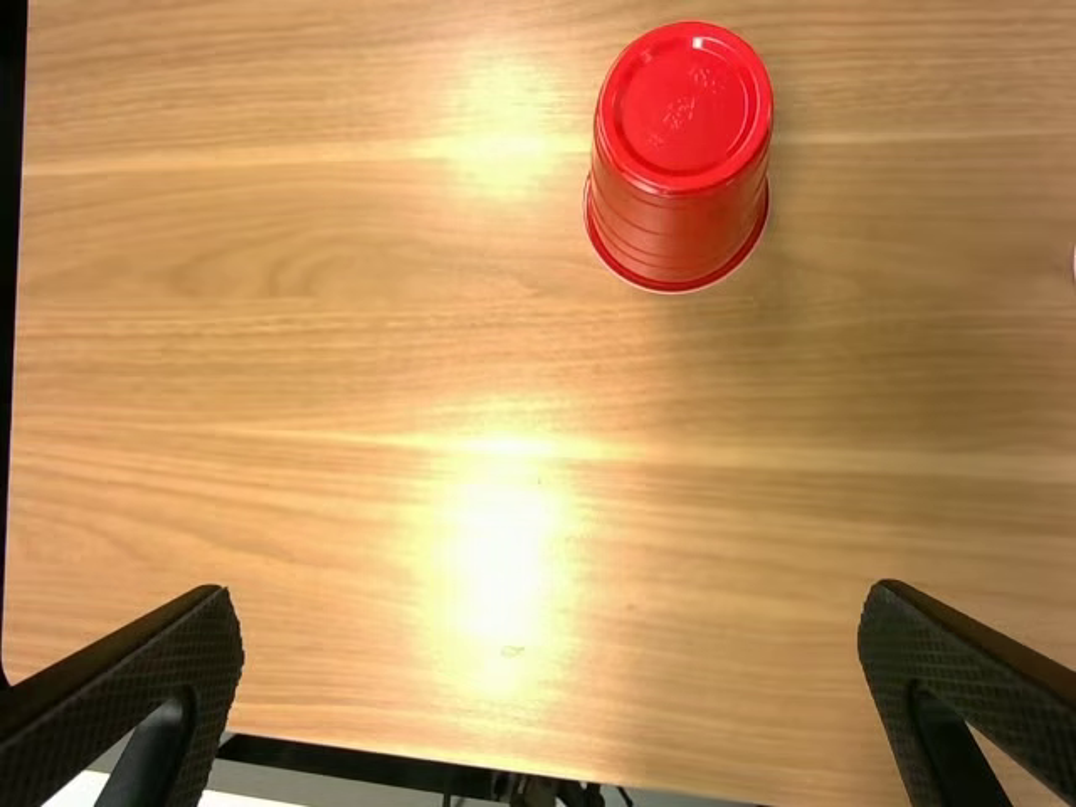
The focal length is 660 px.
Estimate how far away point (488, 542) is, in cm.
36.1
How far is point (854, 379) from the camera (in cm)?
33.0
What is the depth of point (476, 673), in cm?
36.2
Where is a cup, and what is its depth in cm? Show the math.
Position in the image: (678, 189)
Opposite edges: (592, 153), (767, 160)
Size in pixels = sqrt((767 - 592)**2 + (160 - 153)**2) = 175 px
Physical size ~ 6.5 cm
Depth = focal length * physical size / size in pixels = 660 * 6.5 / 175 = 24.5 cm
